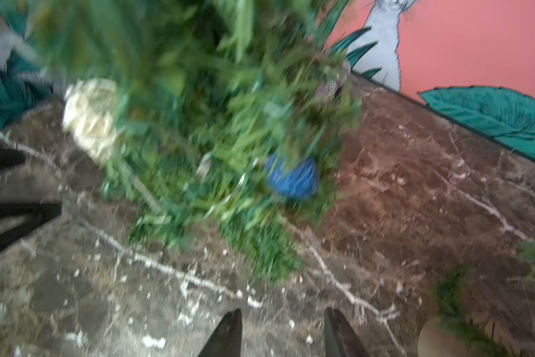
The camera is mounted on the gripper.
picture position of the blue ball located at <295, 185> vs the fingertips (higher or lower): higher
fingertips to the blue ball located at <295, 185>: 6.5 cm
